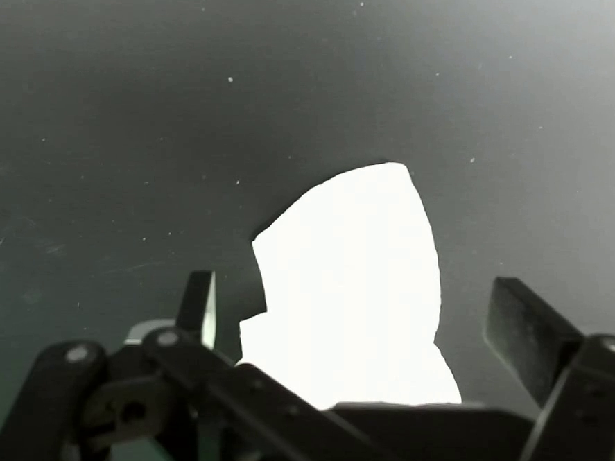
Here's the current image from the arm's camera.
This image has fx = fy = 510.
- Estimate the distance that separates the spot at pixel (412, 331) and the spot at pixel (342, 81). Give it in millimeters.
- around 179 mm
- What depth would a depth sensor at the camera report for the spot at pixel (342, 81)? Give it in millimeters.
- around 275 mm
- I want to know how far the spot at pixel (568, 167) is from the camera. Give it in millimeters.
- around 313 mm
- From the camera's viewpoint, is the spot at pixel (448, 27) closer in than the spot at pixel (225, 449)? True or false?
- false
